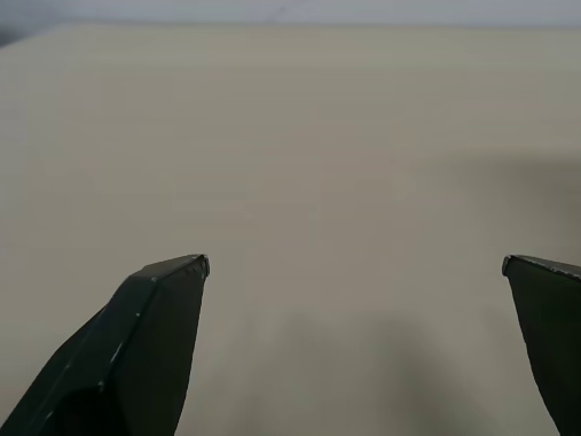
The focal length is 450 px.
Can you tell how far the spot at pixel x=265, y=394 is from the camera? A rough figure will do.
11 centimeters
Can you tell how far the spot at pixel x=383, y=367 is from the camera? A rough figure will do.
12 centimeters
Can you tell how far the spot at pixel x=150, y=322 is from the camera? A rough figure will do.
7 centimeters
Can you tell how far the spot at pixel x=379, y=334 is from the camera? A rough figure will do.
13 centimeters
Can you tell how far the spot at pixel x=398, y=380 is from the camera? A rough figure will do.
12 centimeters
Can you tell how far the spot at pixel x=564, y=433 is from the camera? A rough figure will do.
7 centimeters
